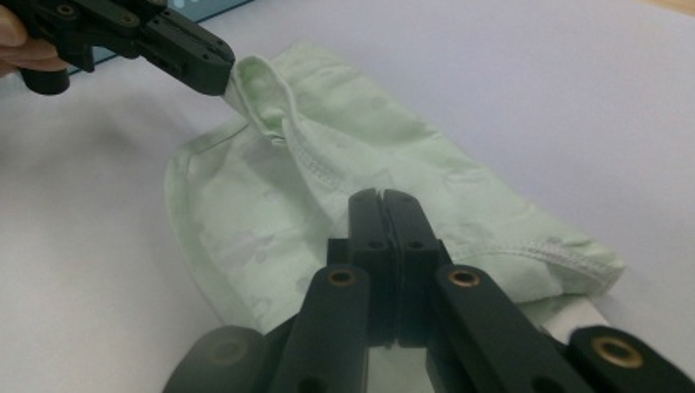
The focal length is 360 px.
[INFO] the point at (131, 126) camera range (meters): 0.26
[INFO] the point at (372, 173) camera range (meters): 0.16
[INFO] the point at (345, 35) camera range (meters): 0.29
